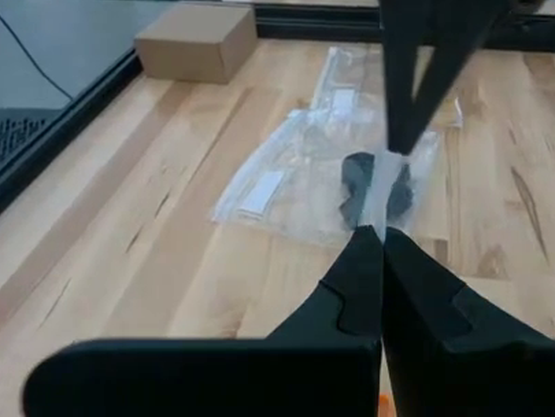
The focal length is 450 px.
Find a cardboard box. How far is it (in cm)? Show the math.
Position in the image: (196, 44)
Edges: (136, 39), (255, 45)
Apparent span = sqrt((255 - 136)^2 + (45 - 39)^2) = 119 px
Real span ≈ 13.7 cm
Depth = focal length * real span / apparent span = 450 * 13.7 / 119 = 51.8 cm
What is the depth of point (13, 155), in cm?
38.4
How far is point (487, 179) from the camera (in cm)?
38.2
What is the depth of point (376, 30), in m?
0.57
